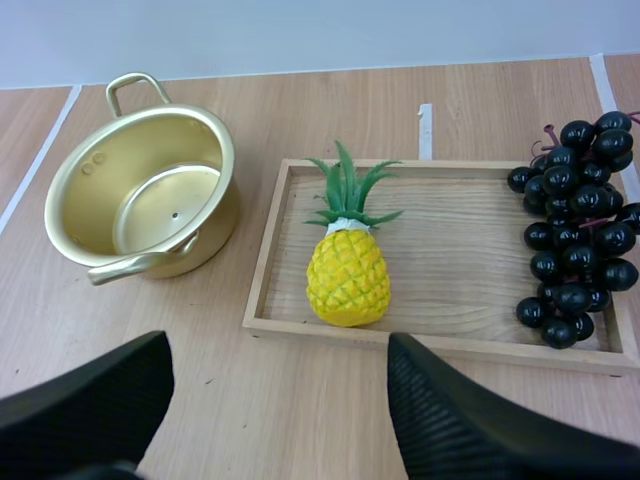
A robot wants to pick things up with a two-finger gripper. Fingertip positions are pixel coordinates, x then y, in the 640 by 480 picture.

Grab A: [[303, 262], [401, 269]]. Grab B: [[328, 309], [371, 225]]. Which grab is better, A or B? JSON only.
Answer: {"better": "A", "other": "too_narrow"}

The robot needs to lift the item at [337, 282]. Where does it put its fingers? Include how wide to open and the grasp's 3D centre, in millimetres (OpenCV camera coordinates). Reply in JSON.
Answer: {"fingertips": [[303, 241], [407, 253]], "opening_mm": 79, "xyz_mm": [23, 3, 292]}

